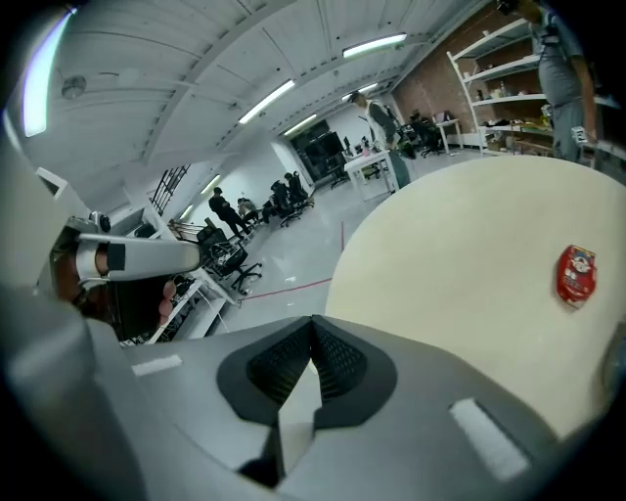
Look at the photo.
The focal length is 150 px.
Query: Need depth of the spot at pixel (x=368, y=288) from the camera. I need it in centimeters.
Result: 26.0 cm
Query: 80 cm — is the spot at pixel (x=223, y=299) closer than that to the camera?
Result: no
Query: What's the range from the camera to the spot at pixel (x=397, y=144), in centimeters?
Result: 160.2 cm
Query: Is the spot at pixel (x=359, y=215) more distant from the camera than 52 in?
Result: yes
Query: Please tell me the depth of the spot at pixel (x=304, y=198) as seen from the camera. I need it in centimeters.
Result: 417.8 cm
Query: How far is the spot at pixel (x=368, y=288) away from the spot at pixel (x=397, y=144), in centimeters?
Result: 221.9 cm
